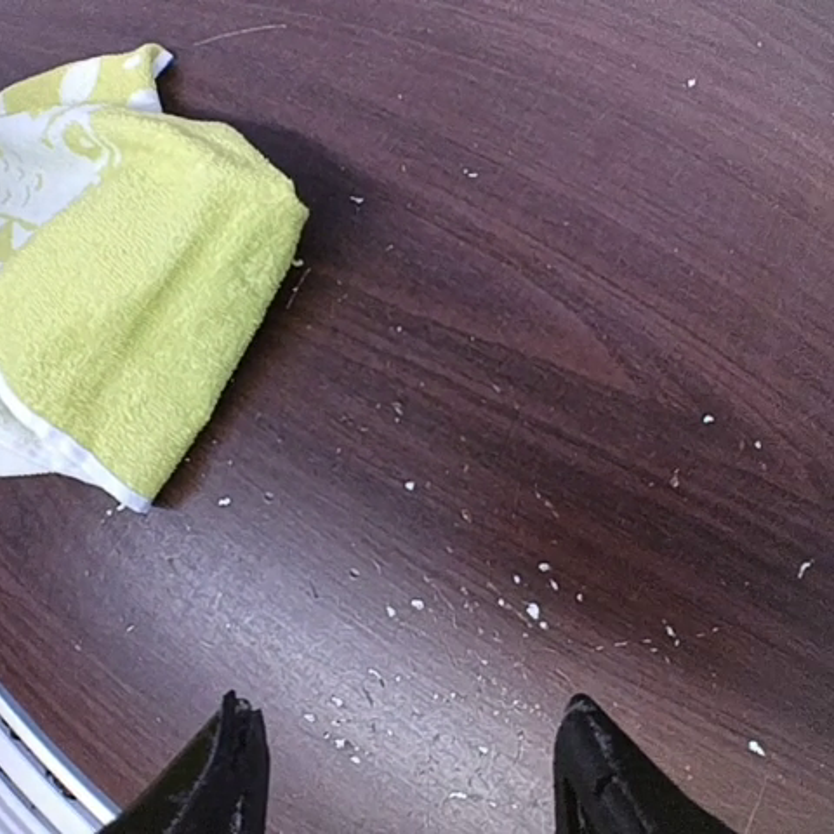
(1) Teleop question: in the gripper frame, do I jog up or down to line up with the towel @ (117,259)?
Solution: up
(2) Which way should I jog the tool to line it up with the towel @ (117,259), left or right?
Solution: left
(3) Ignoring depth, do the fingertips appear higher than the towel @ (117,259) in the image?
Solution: no
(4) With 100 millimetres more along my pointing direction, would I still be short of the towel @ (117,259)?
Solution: yes
